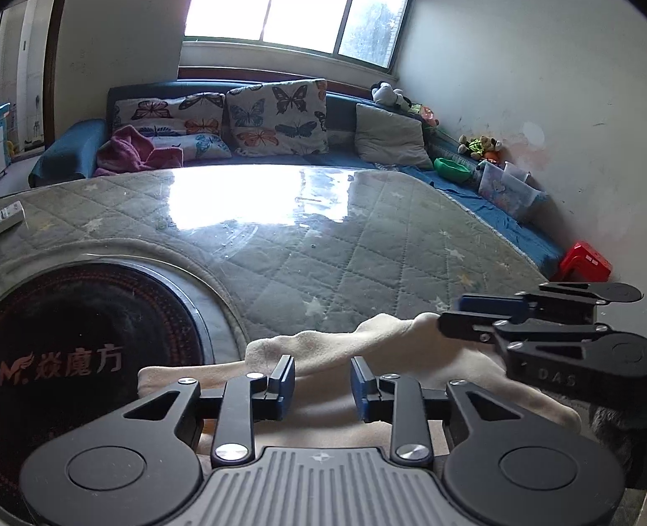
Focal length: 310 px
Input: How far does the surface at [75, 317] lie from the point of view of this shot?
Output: approximately 7.1 inches
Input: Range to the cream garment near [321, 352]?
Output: approximately 6.8 inches
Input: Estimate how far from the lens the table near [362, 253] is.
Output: approximately 13.2 inches
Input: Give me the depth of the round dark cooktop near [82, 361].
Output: approximately 6.1 inches
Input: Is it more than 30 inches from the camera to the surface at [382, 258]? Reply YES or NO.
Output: NO
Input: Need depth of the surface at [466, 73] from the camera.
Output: approximately 79.7 inches
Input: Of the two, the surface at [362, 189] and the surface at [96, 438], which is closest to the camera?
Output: the surface at [96, 438]
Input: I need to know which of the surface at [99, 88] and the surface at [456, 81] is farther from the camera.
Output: the surface at [456, 81]
